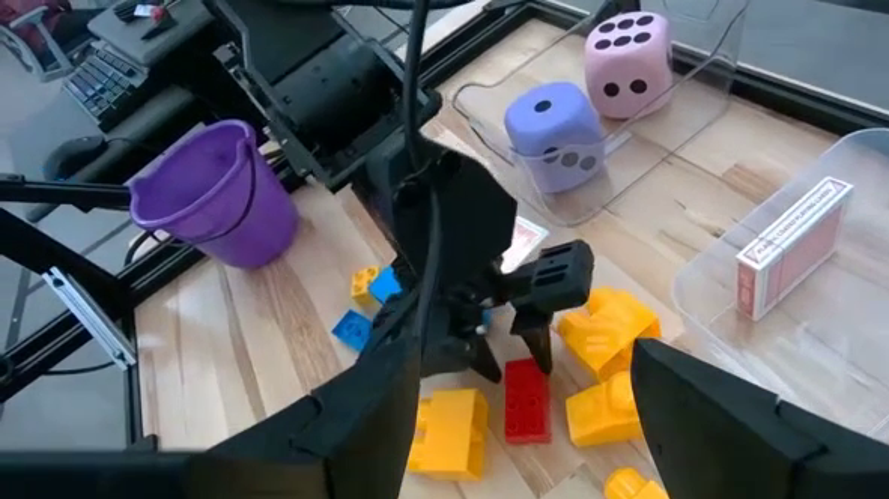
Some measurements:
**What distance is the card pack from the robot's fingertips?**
29.1cm

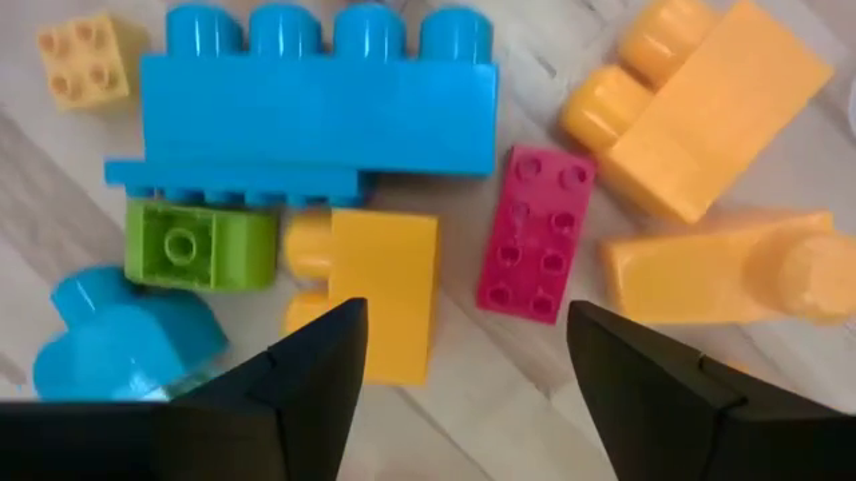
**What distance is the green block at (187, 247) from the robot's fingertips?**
13.0cm

